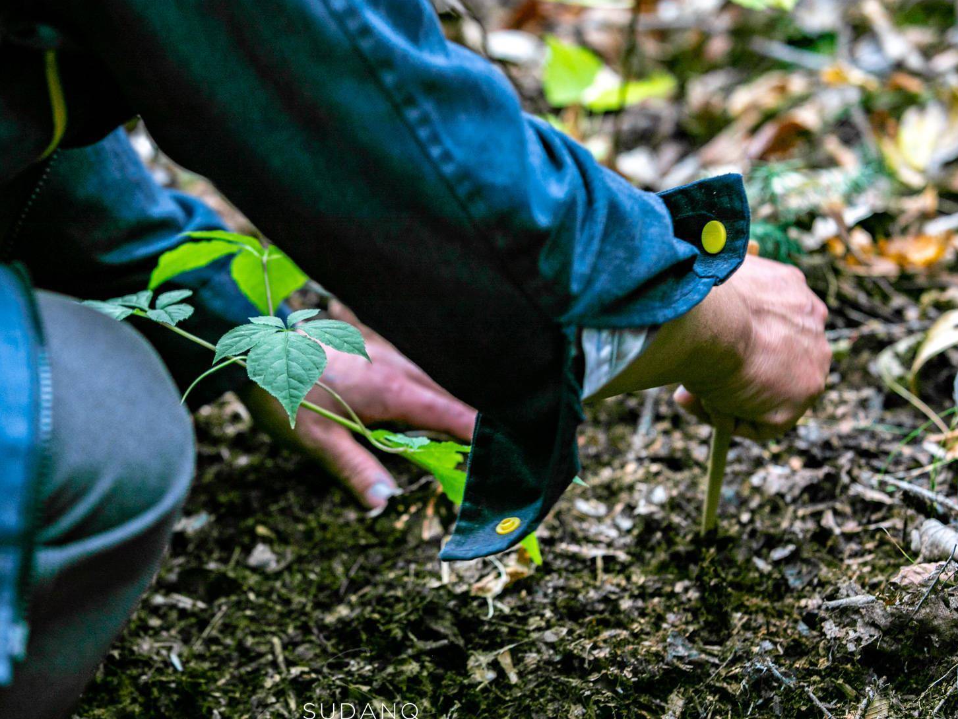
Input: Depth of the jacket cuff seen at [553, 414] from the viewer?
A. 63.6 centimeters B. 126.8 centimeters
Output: A. 63.6 centimeters
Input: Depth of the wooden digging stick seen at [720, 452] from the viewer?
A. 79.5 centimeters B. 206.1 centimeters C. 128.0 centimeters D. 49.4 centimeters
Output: A. 79.5 centimeters
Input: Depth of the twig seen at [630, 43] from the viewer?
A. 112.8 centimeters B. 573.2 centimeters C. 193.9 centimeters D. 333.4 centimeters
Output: A. 112.8 centimeters
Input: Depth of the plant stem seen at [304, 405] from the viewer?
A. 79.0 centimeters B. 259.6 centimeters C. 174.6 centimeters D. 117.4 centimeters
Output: A. 79.0 centimeters
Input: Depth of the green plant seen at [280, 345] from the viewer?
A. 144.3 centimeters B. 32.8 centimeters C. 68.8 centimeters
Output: C. 68.8 centimeters
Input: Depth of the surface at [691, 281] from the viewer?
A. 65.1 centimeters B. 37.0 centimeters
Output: A. 65.1 centimeters
